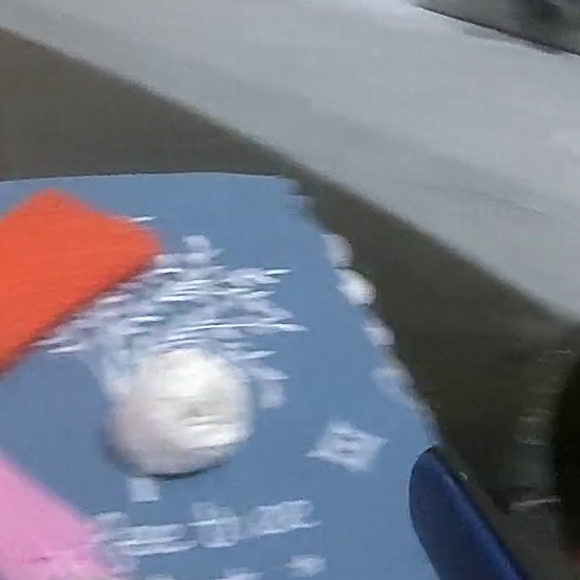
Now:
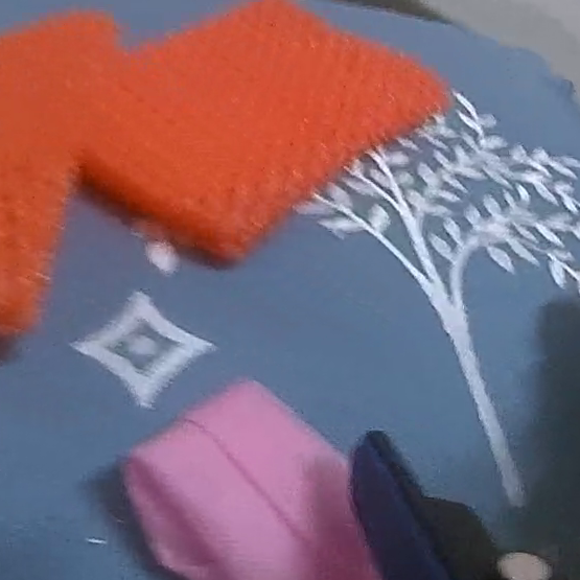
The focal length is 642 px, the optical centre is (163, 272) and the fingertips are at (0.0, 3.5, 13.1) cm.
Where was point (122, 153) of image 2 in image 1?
out of view
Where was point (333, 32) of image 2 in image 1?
[85, 212]
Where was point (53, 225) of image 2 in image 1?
out of view
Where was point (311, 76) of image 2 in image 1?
[61, 250]
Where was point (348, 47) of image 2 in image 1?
[94, 222]
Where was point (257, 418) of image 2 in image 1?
out of view
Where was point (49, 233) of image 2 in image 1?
out of view
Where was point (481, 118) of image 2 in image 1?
[210, 251]
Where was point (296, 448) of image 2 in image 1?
out of view
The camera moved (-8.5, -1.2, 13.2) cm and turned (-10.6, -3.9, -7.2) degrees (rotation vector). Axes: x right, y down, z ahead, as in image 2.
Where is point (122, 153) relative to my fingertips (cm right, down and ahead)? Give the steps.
Match in image 1: out of view, so can't triangulate
Depth ≈ 18.8 cm
Right of the camera = (x - centre x) · depth / focal length = (122 - 163) · 18.8 / 642 = -1.2 cm
Down from the camera = (y - centre y) · depth / focal length = (153 - 272) · 18.8 / 642 = -3.5 cm
From the fingertips = (right, down, depth) - fingertips = (-1.2, -3.5, 18.8) - (0.0, 3.5, 13.1) = (-1.2, -7.0, 5.7) cm
Between the fingers? no
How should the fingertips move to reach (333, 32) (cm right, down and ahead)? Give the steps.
Match in image 1: (85, 212)
Lens distortion: too large to triangulate
Depth ≈ 25.7 cm
Right of the camera ≈ 7.4 cm
Down from the camera ≈ -10.4 cm
From the fingertips = (right, down, depth) - fingertips = (7.4, -10.4, 25.7) - (0.0, 3.5, 13.1) = (7.4, -13.9, 12.6) cm
Between the fingers? no
